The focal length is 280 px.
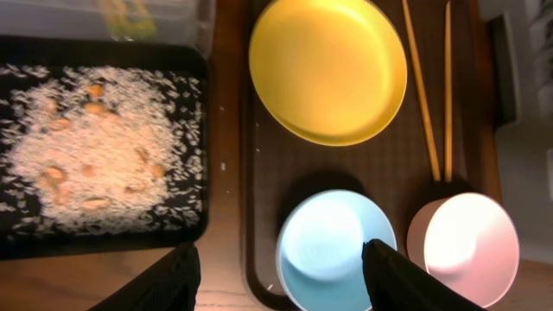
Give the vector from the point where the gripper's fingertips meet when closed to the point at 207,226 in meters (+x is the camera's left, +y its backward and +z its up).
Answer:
(0.071, -0.190, -0.038)

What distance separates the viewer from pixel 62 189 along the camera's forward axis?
0.859 feet

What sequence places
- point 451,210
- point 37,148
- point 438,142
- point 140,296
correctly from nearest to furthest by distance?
point 140,296, point 37,148, point 451,210, point 438,142

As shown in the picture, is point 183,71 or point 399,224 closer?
point 183,71

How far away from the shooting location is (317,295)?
278mm

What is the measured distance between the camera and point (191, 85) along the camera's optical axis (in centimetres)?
29.7

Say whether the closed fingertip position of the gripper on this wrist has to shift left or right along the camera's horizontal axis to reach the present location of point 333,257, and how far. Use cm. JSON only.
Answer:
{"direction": "right", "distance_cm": 5.9}

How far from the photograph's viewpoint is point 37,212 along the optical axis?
25.7 cm

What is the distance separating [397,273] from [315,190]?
247mm

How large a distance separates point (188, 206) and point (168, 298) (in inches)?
8.62

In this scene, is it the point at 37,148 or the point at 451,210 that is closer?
the point at 37,148

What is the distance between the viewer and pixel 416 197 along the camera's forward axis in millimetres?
337

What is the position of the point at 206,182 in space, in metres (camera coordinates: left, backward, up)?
(0.074, -0.290, -0.028)

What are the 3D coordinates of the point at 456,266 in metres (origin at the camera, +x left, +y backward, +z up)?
(-0.213, -0.333, -0.133)

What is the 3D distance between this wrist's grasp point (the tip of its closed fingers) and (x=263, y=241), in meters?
0.209

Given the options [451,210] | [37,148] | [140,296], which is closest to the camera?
[140,296]

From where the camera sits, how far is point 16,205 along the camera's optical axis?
10.01 inches

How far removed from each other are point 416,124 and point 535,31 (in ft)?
0.561

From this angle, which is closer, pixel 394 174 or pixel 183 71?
pixel 183 71

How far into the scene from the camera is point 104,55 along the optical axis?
263mm

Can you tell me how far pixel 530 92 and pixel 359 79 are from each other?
20.5 cm

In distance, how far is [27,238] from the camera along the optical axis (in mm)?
253

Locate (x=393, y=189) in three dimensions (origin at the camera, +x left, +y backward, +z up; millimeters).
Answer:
(-136, -332, -40)

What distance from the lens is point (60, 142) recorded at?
26.6cm

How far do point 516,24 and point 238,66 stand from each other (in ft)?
1.138

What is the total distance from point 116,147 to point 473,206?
386 mm

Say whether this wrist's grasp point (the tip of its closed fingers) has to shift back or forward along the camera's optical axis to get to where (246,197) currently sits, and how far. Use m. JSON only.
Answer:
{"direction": "forward", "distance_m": 0.201}
